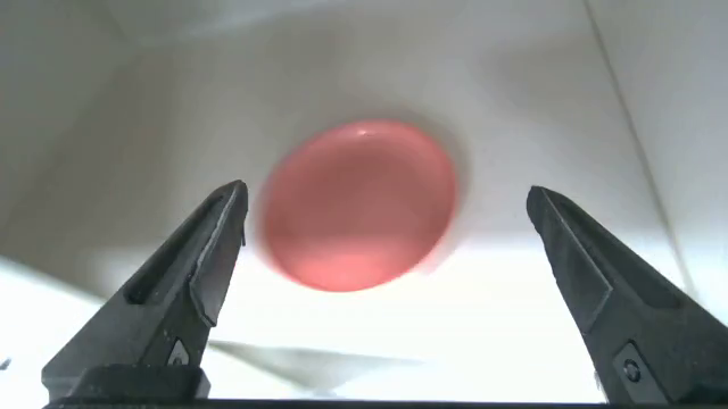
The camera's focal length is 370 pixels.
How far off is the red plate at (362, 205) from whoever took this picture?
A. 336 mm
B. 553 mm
A.
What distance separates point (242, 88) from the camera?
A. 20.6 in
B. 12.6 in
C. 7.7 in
A.
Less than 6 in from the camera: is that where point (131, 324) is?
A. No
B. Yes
B.
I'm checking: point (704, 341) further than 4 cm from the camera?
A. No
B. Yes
B.
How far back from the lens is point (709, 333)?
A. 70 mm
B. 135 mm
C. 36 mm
A.
